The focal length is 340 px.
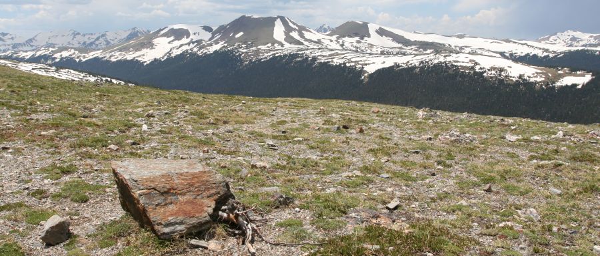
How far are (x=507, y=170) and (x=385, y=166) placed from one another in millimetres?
7415

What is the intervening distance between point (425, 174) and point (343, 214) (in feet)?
28.5

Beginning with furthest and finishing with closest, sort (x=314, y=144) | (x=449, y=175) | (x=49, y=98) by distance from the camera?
(x=49, y=98) → (x=314, y=144) → (x=449, y=175)

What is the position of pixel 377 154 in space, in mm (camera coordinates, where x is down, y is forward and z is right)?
(1942, 24594, 5606)

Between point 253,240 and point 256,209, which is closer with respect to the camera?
point 253,240

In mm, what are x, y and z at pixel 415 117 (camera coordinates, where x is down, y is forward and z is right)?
(-1219, 41188, 14022)

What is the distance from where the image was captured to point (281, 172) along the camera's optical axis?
1997cm

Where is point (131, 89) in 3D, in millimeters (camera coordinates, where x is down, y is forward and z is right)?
(-5787, 51438, -25633)

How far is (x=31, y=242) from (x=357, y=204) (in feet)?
40.4

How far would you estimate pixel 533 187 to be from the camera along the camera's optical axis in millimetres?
18453

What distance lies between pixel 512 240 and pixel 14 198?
20.1 metres

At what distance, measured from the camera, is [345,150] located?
25906 mm

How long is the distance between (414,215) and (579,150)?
20572 millimetres

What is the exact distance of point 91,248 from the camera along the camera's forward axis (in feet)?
36.8

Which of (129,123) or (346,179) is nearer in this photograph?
(346,179)

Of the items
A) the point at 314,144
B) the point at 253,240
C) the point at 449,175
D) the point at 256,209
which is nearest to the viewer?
the point at 253,240

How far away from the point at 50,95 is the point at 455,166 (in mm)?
41787

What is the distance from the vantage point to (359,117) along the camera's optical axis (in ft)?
132

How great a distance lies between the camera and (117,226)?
12.3 meters

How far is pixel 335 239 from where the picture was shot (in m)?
11.7

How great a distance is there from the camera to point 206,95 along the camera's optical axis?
5712cm

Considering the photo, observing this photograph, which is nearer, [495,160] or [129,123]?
[495,160]

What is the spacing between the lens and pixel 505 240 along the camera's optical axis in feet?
40.2
